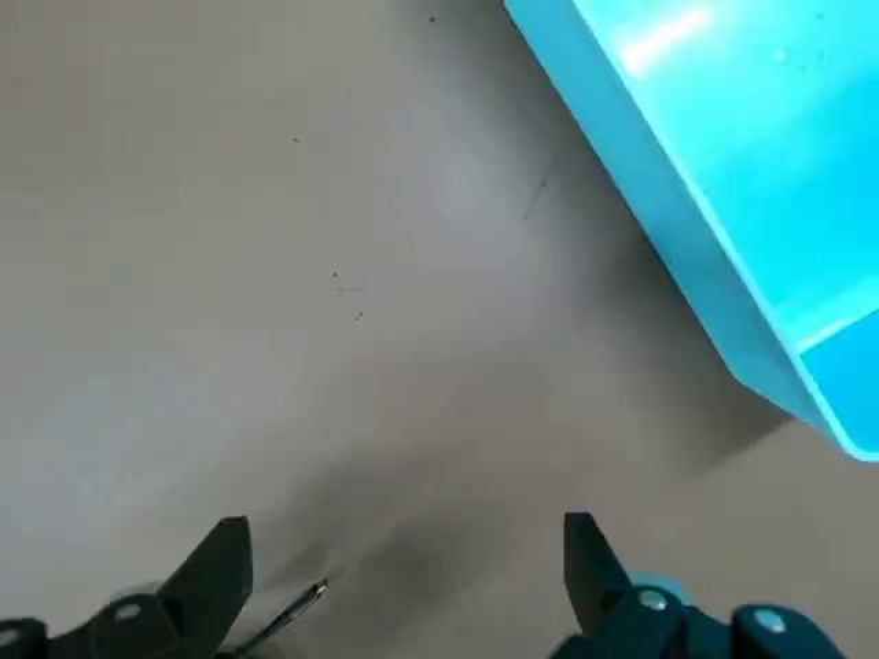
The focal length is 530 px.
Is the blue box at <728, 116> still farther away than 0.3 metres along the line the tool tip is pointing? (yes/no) no
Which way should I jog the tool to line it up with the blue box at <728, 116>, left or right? right
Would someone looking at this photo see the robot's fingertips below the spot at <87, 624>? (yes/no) no
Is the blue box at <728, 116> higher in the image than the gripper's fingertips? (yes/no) yes
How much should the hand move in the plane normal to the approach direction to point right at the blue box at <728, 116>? right by 0.166 metres and up by 0.157 metres
